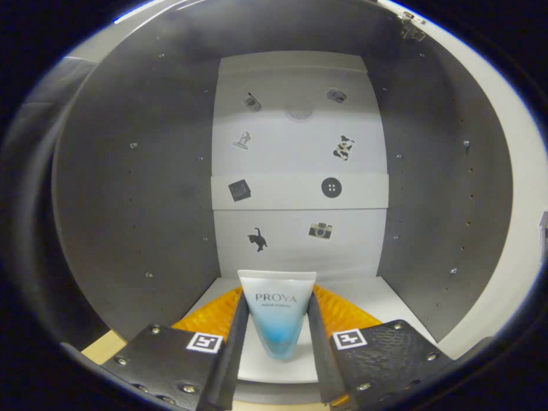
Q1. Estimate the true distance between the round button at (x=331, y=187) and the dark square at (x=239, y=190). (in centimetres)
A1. 17.9 cm

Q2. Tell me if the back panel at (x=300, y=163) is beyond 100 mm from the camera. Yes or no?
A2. Yes.

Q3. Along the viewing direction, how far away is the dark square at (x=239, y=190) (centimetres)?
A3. Roughly 37.2 cm.

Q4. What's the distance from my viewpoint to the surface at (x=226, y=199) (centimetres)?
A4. Estimated at 37.6 cm.

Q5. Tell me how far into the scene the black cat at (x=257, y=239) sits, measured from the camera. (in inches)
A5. About 14.8 in from the camera.

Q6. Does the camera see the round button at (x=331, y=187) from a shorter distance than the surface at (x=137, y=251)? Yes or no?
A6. No.

